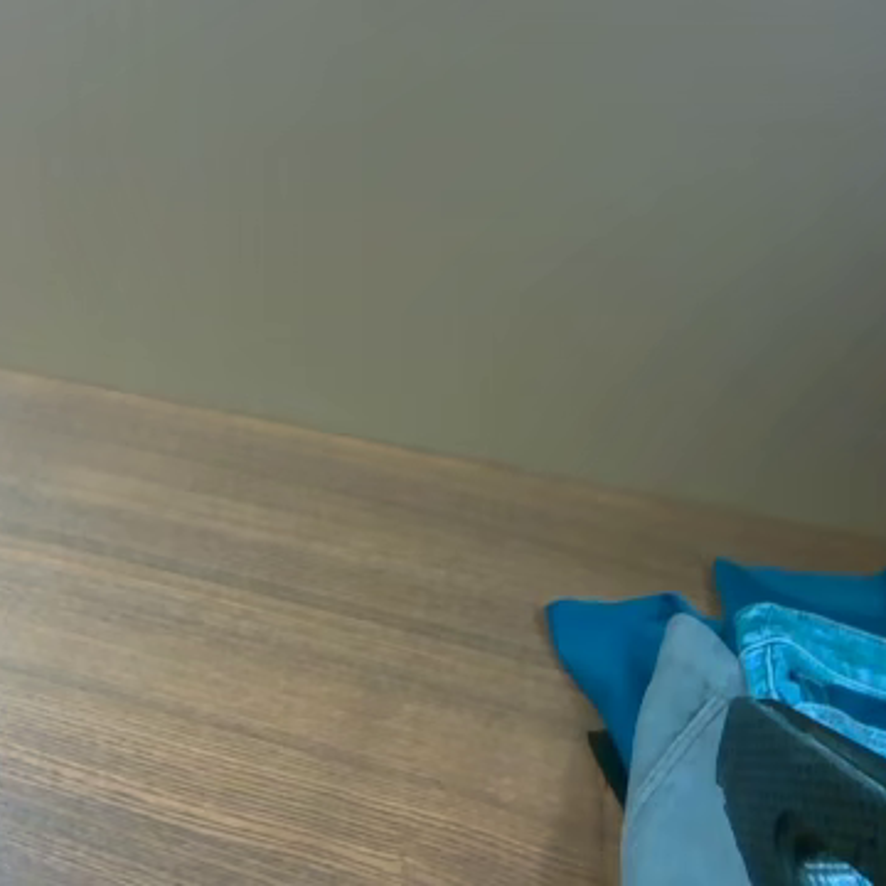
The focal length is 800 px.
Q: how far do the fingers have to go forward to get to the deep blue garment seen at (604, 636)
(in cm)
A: It's 27.6 cm.
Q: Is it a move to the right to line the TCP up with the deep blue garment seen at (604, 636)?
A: yes
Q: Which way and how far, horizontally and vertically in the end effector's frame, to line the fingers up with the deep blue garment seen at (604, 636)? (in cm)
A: You'd move 13.3 cm to the right and 20.3 cm down.
